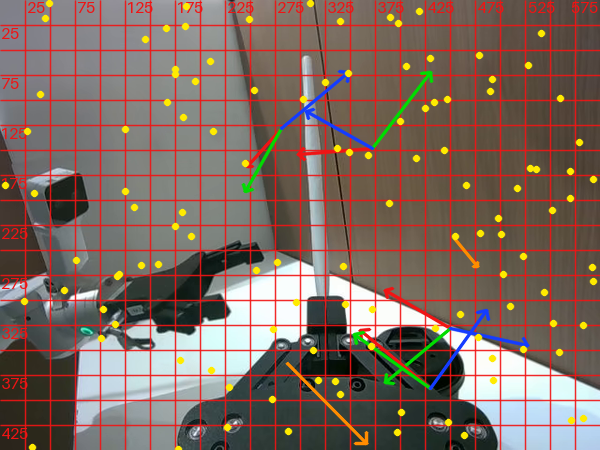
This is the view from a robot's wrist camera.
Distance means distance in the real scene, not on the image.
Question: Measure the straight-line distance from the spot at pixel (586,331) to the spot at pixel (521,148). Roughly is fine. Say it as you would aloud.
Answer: twenty centimetres

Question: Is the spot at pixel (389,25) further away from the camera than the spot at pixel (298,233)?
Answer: nope

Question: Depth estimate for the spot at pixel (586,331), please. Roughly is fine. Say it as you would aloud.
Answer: thirty-nine centimetres

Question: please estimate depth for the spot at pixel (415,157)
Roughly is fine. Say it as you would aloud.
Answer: fifty-two centimetres

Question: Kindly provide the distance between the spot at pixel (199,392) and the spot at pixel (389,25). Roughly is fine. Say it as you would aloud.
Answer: fifty-six centimetres

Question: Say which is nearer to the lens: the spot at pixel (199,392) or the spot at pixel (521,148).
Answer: the spot at pixel (521,148)

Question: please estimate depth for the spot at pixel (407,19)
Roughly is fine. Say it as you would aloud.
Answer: forty-seven centimetres

